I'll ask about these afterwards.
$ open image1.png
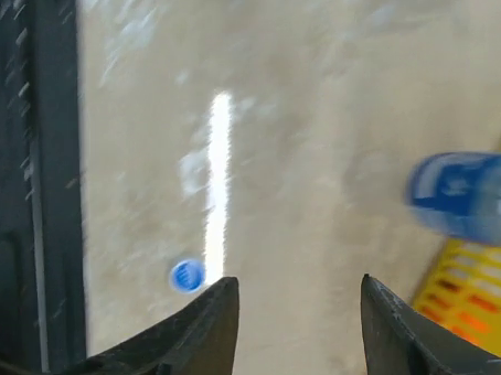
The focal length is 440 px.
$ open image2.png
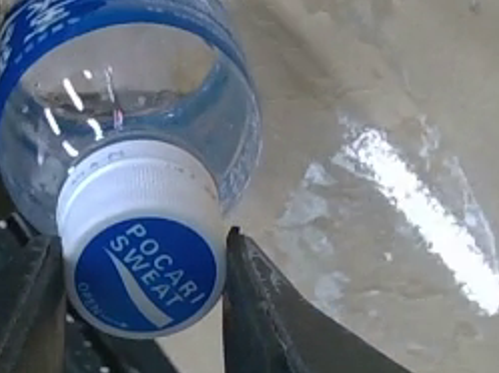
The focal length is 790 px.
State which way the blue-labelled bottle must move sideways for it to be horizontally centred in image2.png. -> Right.
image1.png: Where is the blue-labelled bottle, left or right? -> Right.
